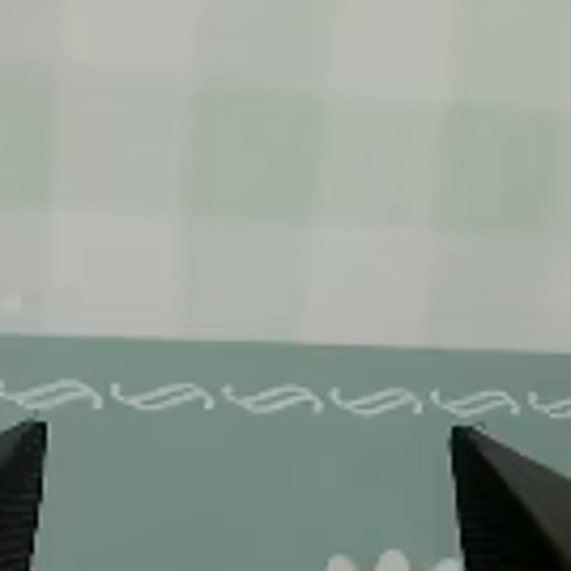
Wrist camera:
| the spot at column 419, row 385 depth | 33.6 cm |
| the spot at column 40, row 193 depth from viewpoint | 29.4 cm |
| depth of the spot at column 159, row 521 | 32.4 cm |
